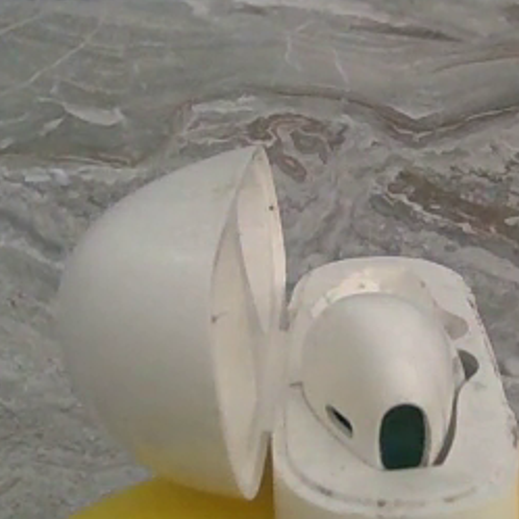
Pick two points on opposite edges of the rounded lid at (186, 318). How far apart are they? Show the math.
Real size ≈ 1.9 cm
Edge pixels: (55, 311), (279, 324)
Size in pixels = sqrt((279 - 55)^2 + (324 - 311)^2) = 224 px
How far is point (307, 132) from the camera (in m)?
0.410
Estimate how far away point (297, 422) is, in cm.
6.5
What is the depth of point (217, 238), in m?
0.064
